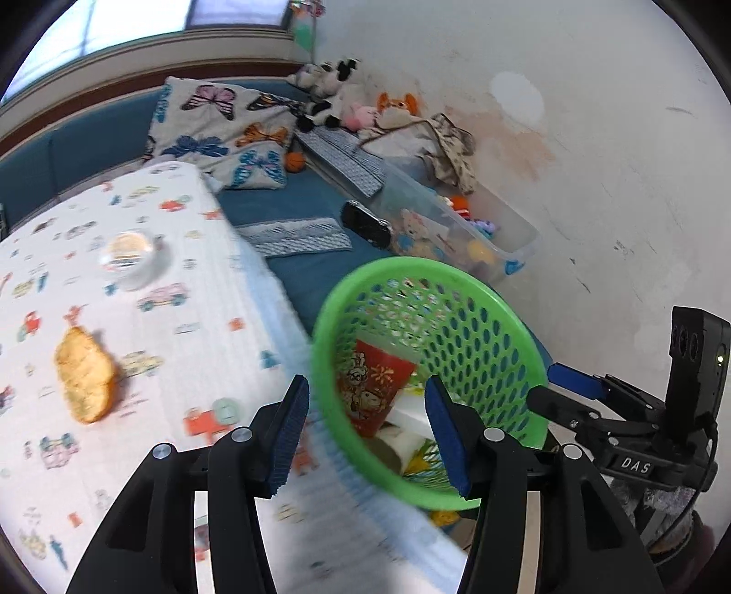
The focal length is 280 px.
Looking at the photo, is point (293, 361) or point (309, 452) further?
point (293, 361)

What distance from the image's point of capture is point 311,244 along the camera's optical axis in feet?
2.448

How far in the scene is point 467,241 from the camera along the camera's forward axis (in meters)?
0.603

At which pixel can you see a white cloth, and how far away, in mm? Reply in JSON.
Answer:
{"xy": [151, 283], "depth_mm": 210}

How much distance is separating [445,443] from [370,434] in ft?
0.812

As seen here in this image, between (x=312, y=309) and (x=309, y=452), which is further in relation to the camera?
(x=312, y=309)

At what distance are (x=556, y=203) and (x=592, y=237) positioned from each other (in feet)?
0.468

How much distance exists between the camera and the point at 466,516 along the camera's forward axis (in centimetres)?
38.7

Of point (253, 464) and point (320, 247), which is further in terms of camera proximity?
point (320, 247)

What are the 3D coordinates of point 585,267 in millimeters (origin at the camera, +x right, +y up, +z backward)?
(630, 126, -612)

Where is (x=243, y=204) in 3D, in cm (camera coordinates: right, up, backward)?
(-39.0, 34.1, -80.0)

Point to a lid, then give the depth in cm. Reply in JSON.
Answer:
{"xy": [130, 261], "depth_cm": 19.0}

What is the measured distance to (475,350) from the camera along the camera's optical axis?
0.368 metres

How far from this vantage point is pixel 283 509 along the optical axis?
5.62 inches

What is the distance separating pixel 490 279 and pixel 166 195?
692 mm

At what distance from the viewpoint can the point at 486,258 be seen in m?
0.597

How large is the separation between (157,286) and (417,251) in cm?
63.8

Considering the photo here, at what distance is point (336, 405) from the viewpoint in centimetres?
19.3

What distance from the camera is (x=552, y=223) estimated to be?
65.2 centimetres
